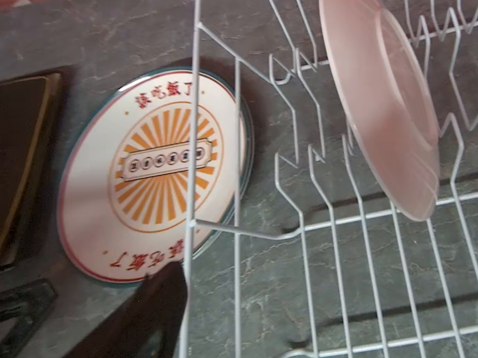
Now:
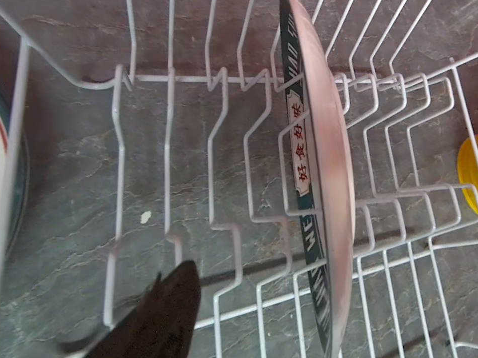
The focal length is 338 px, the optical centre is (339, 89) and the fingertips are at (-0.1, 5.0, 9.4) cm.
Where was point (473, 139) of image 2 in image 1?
out of view
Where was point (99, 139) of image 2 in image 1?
[288, 113]
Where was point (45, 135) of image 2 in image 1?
[261, 115]
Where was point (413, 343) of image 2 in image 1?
out of view
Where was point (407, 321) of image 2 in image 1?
out of view
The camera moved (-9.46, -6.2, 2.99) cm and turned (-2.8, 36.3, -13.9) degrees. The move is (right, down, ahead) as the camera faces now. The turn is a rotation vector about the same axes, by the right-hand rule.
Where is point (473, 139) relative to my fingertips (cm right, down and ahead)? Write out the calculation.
Match in image 1: out of view, so can't triangulate
Depth ~ 30.3 cm
Right of the camera ~ 12.0 cm
Down from the camera ~ 4.2 cm
From the fingertips = (right, down, depth) - fingertips = (12.0, 4.2, 30.3) - (-0.1, 5.0, 9.4) = (12.1, -0.8, 20.9) cm
Between the fingers? no
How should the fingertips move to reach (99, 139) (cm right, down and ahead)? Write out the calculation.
Match in image 1: (288, 113)
Lens distortion: small
Corrected for the turn = (288, 113) rotated by (2.8, -36.3, 13.9) degrees = (1, 50)
Disparity in x = 1 - 99 = -98 px
Pixels from centre = 1 - 339 = -338 px
Depth = (focal length * move right - pixels from centre * move ahead) / disparity = (338 * (-9.46) - (-338) * 2.99) / (-98) = (-3197.48 - (-1010.62)) / (-98) = -2186.86 / (-98) = 22.3 cm
Right of the camera ~ -15.9 cm
Down from the camera ~ 3.1 cm
From the fingertips = (right, down, depth) - fingertips = (-15.9, 3.1, 22.3) - (-0.1, 5.0, 9.4) = (-15.8, -1.9, 12.9) cm
Between the fingers? no
